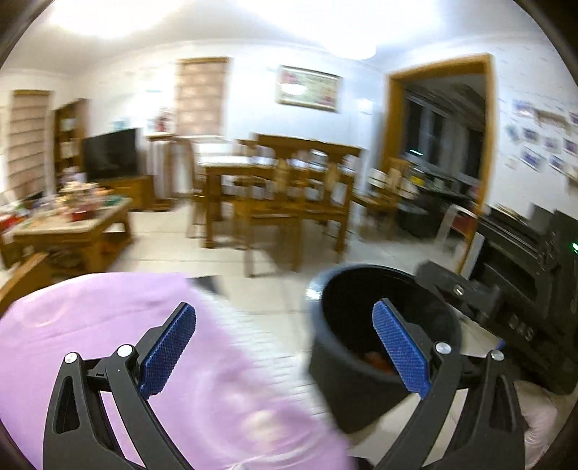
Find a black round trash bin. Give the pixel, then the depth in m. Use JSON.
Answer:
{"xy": [346, 383], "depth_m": 0.249}

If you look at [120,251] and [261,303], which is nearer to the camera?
[261,303]

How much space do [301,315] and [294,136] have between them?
2.782 m

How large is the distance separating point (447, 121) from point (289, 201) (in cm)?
435.9

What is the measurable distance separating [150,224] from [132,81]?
247.4 cm

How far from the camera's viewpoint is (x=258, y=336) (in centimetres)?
25.0

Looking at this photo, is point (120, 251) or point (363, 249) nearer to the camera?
point (120, 251)

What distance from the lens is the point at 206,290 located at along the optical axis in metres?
0.323

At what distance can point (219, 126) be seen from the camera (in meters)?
2.906

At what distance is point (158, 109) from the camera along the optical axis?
2560mm

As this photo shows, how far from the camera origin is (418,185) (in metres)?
2.456

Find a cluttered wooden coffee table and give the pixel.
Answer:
[68, 224]

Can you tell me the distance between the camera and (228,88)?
104.91 inches

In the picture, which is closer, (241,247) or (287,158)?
(287,158)

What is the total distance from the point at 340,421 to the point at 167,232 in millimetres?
2348

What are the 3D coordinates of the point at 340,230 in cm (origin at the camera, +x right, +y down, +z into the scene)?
(50.4, -10.4, 193.5)

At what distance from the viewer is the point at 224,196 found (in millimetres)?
2012

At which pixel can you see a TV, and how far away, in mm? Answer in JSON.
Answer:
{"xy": [110, 154], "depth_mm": 2354}

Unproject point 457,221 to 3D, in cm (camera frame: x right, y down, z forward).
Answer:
(224.9, -26.5, 223.8)

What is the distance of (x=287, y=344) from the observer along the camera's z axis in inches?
42.49
